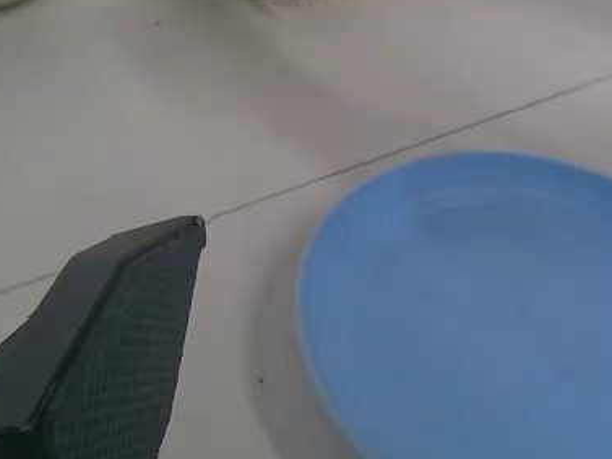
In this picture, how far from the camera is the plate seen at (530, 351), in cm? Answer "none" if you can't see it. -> approx. 24.1 cm
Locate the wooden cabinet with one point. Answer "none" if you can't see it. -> none
